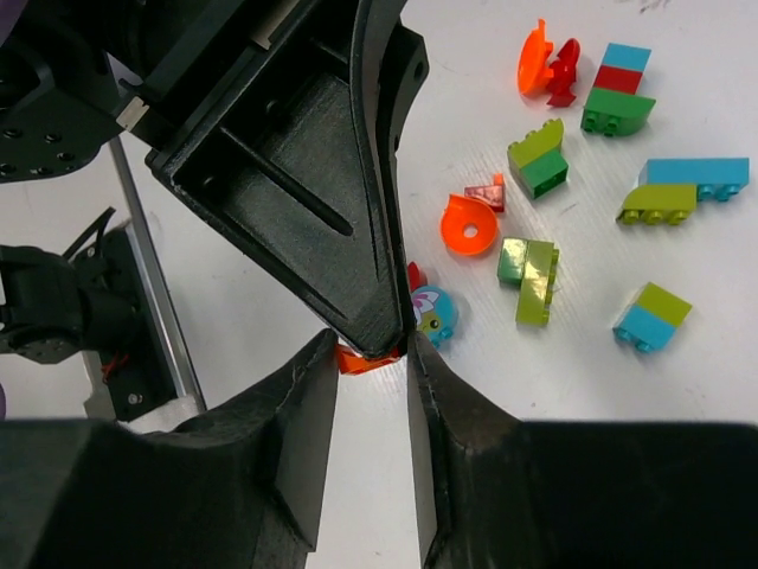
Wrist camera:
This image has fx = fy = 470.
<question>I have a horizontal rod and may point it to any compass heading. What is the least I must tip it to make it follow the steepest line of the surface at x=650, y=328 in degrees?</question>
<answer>1°</answer>
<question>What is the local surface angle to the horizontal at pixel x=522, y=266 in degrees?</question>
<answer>5°</answer>
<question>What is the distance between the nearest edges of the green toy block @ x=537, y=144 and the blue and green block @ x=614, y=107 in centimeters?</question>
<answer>1.5 cm</answer>
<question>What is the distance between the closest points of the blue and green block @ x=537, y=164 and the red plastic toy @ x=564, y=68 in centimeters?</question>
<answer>2.9 cm</answer>
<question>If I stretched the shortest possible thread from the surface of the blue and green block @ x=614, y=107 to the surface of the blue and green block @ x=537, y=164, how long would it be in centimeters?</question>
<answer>1.5 cm</answer>
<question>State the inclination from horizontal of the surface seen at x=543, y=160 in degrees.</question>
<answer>1°</answer>
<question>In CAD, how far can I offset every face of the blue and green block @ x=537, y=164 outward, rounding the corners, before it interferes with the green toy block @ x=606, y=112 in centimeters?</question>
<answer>1.6 cm</answer>
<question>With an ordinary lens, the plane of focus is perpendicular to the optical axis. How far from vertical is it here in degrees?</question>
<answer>70°</answer>
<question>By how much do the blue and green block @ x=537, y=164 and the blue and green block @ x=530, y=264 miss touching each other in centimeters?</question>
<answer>3.5 cm</answer>
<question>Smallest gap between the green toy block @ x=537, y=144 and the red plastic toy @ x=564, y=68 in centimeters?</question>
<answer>2.9 cm</answer>
